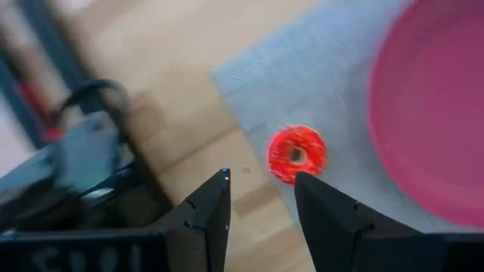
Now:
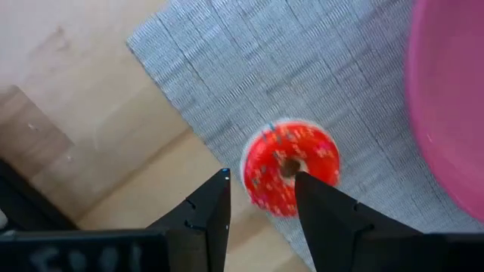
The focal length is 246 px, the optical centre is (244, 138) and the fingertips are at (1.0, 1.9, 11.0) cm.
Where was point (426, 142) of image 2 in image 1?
[384, 150]
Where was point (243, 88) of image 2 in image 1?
[274, 105]
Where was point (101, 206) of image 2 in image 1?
[178, 165]
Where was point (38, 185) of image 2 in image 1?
[144, 148]
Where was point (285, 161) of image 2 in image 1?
[292, 148]
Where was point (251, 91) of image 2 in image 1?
[278, 107]
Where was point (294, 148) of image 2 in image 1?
[299, 141]
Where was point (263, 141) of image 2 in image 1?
[281, 135]
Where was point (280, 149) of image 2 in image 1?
[291, 141]
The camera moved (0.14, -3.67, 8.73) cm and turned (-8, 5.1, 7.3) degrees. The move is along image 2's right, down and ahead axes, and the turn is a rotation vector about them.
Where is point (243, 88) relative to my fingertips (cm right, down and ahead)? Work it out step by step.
In image 1: (274, 105)
Lens distortion: small
With the camera's turn undone = (274, 105) rotated by (8, -5.1, -7.3) degrees = (246, 67)
Parallax in y = 67 − 88 = -21 px
Pixels from centre = 67 − 138 = -71 px
Depth = (focal length × move down − pixels from centre × move ahead) / parallax = (246 × (-3.67) − (-71) × 8.73) / (-21) = (-902.82 − (-619.83)) / (-21) = -282.99 / (-21) = 13.5 cm
Right of the camera = (x − centre x) × depth / focal length = (243 − 244) × 13.5 / 246 = -0.1 cm
Down from the camera = (y − centre y) × depth / focal length = (88 − 138) × 13.5 / 246 = -2.7 cm
Offset = (right, down, depth) − fingertips = (-0.1, -2.7, 13.5) − (1.0, 1.9, 11.0) = (-1.1, -4.6, 2.5) cm
Between the fingers? no
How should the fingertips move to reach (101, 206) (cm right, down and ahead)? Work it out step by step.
In image 1: (178, 165)
Lens distortion: small
With the camera's turn undone = (178, 165) rotated by (8, -5.1, -7.3) degrees = (156, 141)
Parallax in y = 141 − 206 = -65 px
Pixels from centre = 141 − 138 = 3 px
Depth = (focal length × move down − pixels from centre × move ahead) / parallax = (246 × (-3.67) − 3 × 8.73) / (-65) = (-902.82 − 26.19) / (-65) = -929.01 / (-65) = 14.3 cm
Right of the camera = (x − centre x) × depth / focal length = (101 − 244) × 14.3 / 246 = -8.3 cm
Down from the camera = (y − centre y) × depth / focal length = (206 − 138) × 14.3 / 246 = 4.0 cm
Offset = (right, down, depth) − fingertips = (-8.3, 4.0, 14.3) − (1.0, 1.9, 11.0) = (-9.3, 2.1, 3.3) cm
Between the fingers? no
